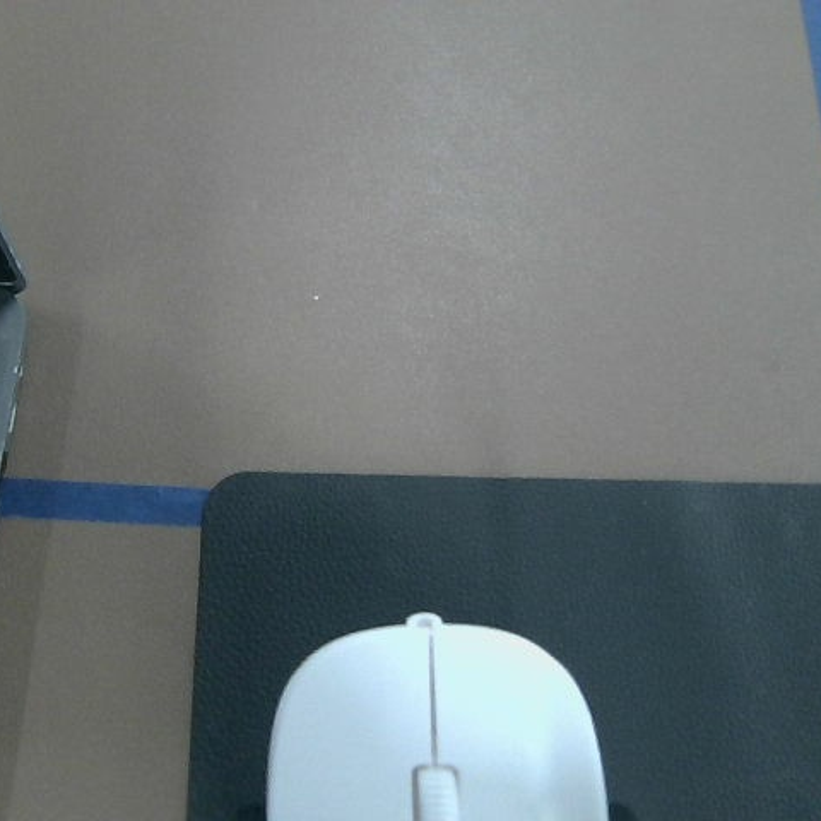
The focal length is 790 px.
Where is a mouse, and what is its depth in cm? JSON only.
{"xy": [419, 719], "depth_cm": 13.1}
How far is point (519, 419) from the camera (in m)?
0.219
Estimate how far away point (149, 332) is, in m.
0.214
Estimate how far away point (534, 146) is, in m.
0.247
